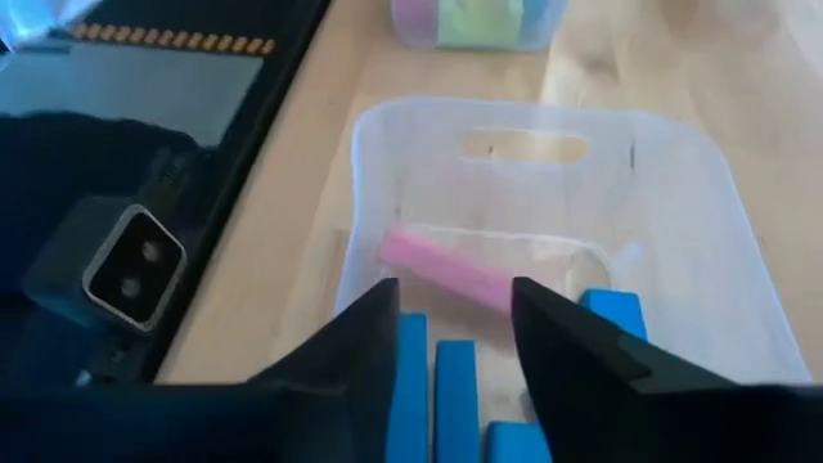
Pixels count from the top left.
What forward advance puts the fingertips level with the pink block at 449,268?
The pink block at 449,268: 96 millimeters.
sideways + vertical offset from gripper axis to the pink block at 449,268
Move the gripper 9 millimeters to the right and 37 millimeters down.
